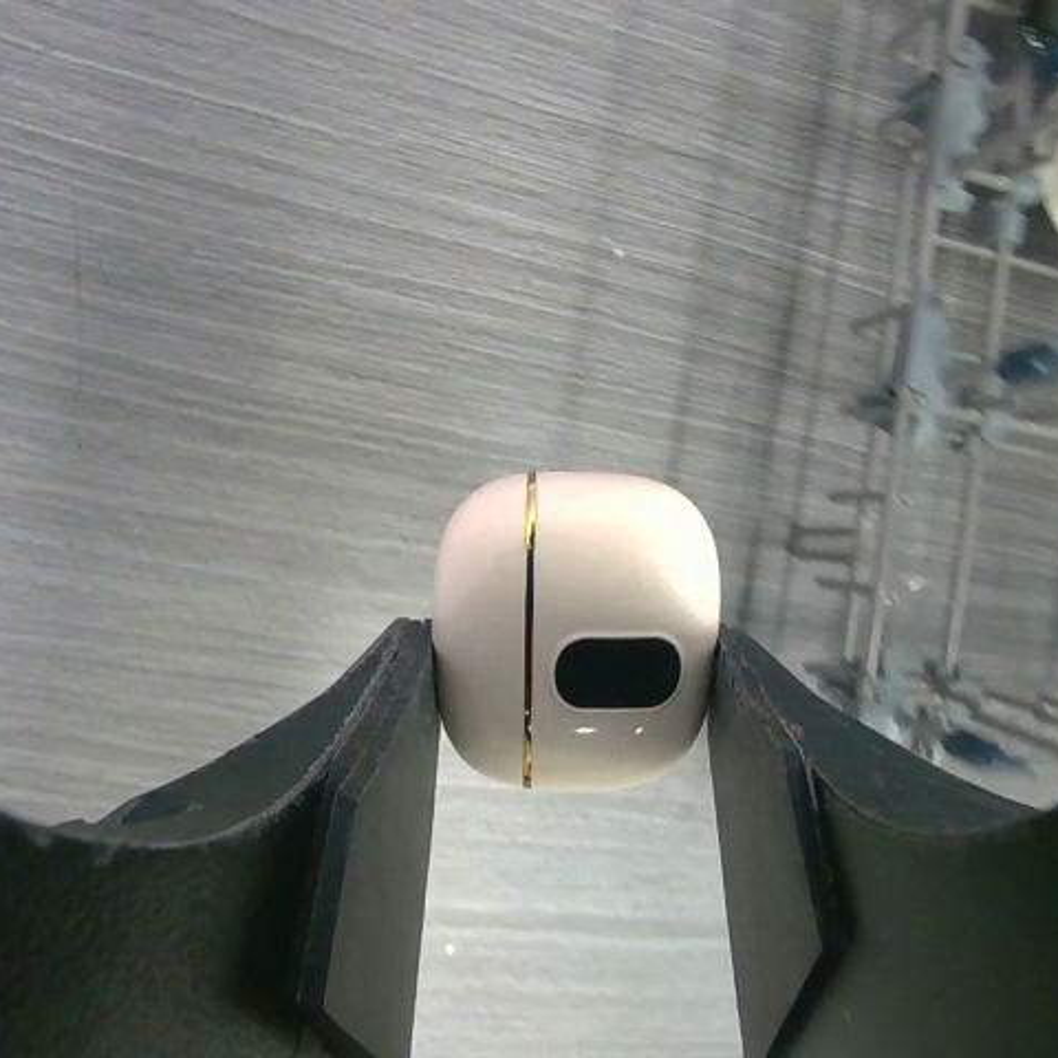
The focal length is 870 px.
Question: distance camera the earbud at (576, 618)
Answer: 0.124 m.

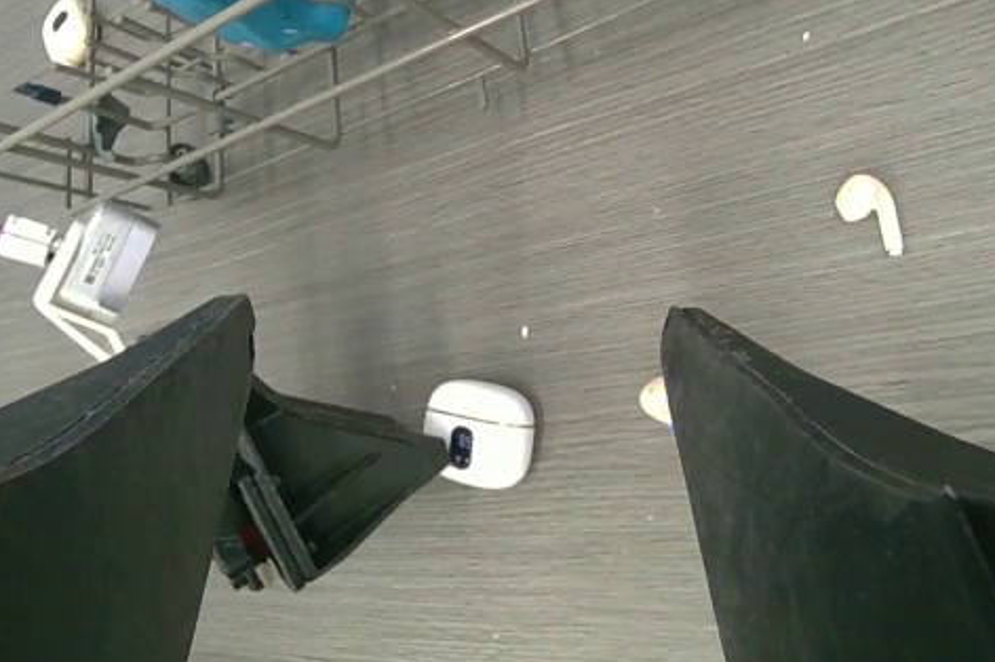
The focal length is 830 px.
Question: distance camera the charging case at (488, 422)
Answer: 0.357 m.

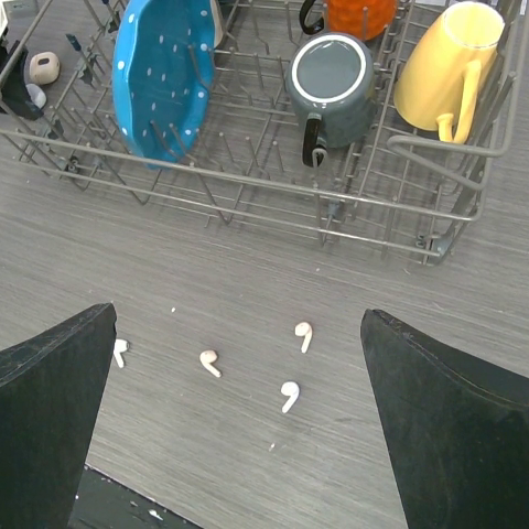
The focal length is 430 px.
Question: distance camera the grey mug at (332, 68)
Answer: 0.414 m.

